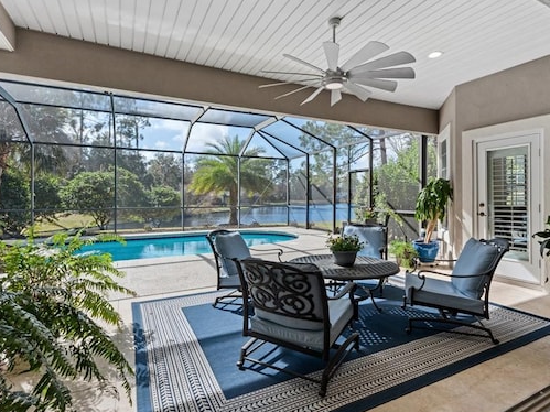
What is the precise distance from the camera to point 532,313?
11.7 feet

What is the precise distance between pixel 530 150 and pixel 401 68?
2.75m

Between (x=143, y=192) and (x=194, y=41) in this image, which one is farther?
(x=143, y=192)

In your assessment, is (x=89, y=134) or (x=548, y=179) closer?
(x=548, y=179)

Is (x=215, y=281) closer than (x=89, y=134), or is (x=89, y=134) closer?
(x=215, y=281)

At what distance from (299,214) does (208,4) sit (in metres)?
9.19

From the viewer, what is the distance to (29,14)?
314cm

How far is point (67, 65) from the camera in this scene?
3628 mm

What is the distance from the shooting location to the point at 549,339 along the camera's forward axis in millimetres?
2905

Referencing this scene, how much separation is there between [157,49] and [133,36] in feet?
1.08

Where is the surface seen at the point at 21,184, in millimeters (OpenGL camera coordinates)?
(-6227, 538, -8301)

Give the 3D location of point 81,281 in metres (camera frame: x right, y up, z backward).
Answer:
(-1.44, -0.56, -2.52)

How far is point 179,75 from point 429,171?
5.51m

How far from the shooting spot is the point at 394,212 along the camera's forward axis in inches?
286

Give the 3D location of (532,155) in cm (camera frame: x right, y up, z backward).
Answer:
(355, 69, -439)

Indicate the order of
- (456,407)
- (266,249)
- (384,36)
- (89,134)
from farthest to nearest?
(89,134), (266,249), (384,36), (456,407)

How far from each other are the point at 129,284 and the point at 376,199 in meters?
5.63

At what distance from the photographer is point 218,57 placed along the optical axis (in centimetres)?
408

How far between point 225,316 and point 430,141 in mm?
6313

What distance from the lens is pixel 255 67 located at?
4390mm

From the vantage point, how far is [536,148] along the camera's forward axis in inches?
171

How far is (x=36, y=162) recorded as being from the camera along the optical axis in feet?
28.0

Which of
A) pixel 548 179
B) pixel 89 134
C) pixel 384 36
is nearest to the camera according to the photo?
pixel 384 36
